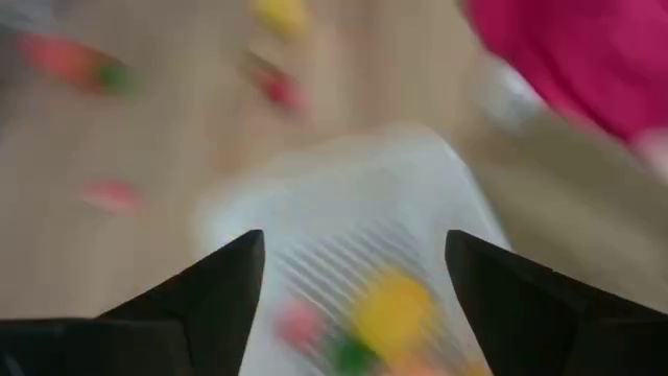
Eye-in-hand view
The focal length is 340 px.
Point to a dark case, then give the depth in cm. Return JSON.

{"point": null, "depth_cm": null}

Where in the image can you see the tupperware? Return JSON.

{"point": [344, 224]}

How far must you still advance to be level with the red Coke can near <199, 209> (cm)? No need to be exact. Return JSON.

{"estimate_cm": null}

